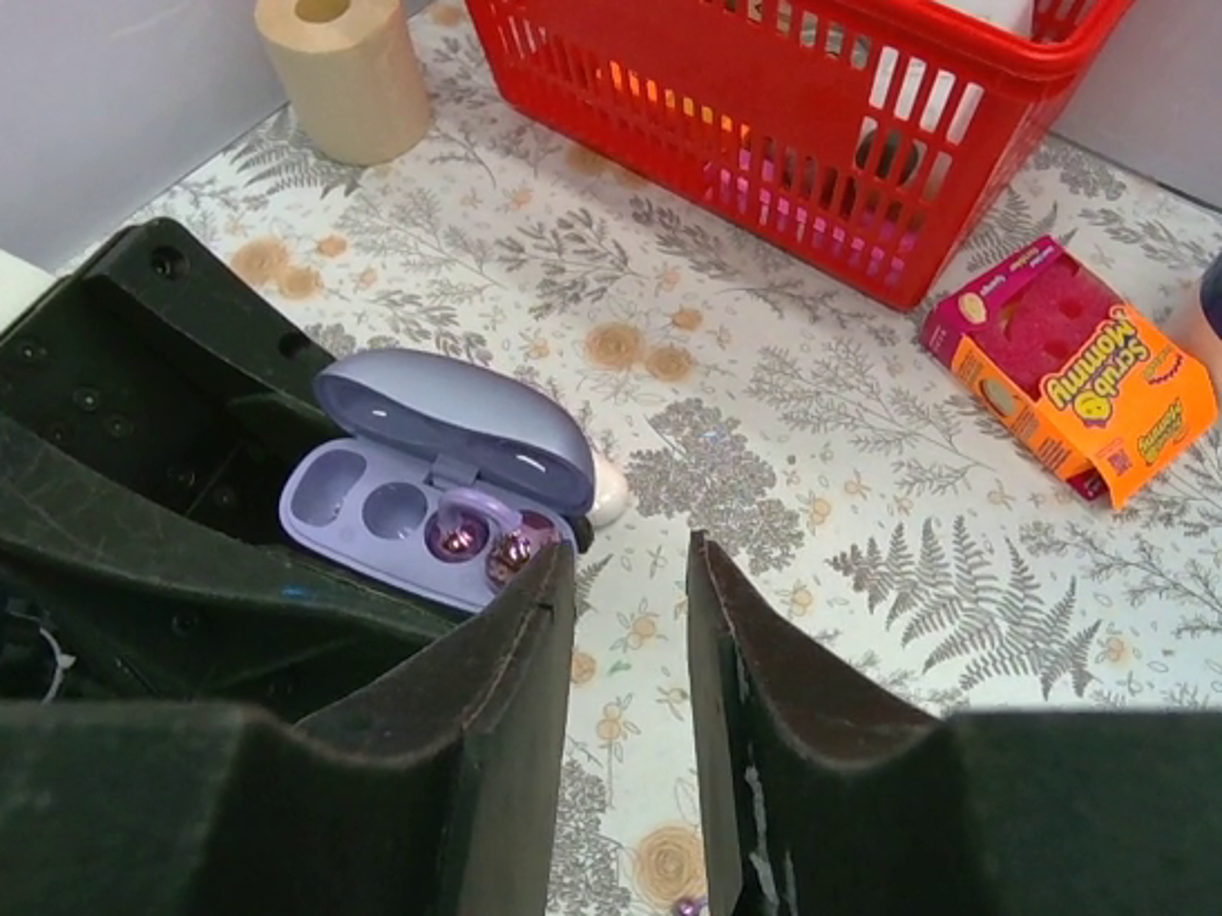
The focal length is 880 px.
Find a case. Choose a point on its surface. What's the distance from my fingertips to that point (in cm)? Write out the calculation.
Where the fingertips would meet: pixel (629, 560), depth ~ 14.9 cm
Case: pixel (436, 425), depth ~ 17.7 cm
Forward = object depth - fingertip depth = 17.7 - 14.9 = 2.8 cm
Right of the fingertips ~ -3.9 cm
Down from the fingertips ~ -2.4 cm
Straight-line distance = sqrt(forward**2 + right**2 + down**2) = sqrt(2.8**2 + (-3.9)**2 + (-2.4)**2) = 5.4 cm
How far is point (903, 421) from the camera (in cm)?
57.1
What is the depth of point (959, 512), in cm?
53.9
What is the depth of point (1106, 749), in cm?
3.3
